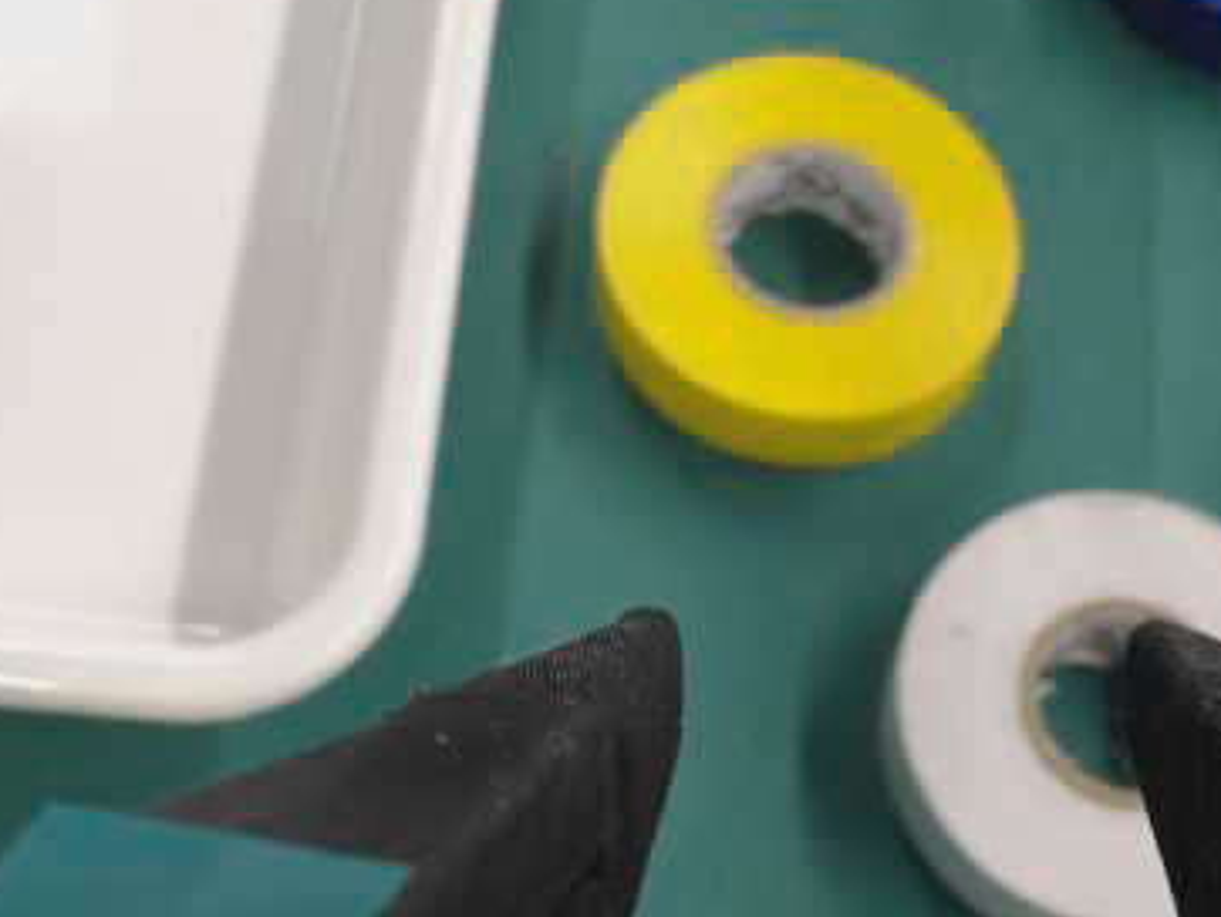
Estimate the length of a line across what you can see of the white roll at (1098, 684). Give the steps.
True size ≈ 7.2 cm
Edge pixels: (966, 905), (1203, 512)
Apparent size = √((1203 − 966)² + (905 − 512)²) = 459 px
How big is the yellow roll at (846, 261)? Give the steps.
True size ≈ 6.7 cm
Edge pixels: (598, 261), (1020, 261)
Apparent size = 1020 − 598 = 422 px
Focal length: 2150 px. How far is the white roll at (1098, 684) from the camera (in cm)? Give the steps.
Distance = focal length × true size ÷ apparent size = 2150 × 7.2 ÷ 459 = 33.7 cm
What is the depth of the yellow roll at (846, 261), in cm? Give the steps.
Distance = focal length × true size ÷ apparent size = 2150 × 6.7 ÷ 422 = 34.1 cm
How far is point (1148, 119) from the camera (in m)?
0.382
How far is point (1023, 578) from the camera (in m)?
0.325
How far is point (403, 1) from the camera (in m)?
0.342
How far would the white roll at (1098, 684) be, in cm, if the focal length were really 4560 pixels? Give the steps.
Distance = focal length × true size ÷ apparent size = 4560 × 7.2 ÷ 459 = 71.5 cm
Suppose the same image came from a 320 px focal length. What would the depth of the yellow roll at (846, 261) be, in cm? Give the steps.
Distance = focal length × true size ÷ apparent size = 320 × 6.7 ÷ 422 = 5.1 cm
